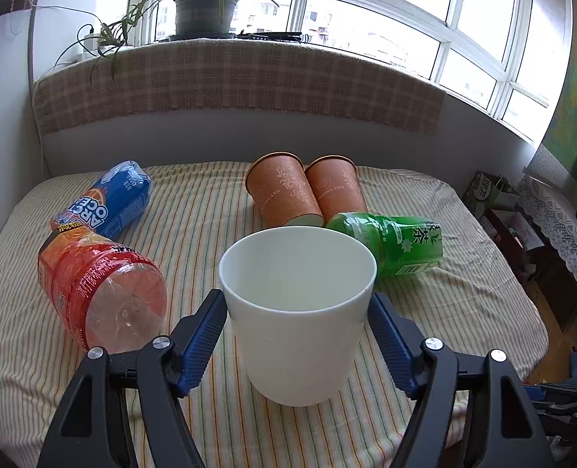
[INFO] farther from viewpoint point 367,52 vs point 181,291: point 367,52
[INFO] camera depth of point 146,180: 236 millimeters
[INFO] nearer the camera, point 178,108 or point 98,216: point 98,216
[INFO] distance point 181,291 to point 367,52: 1342 millimeters
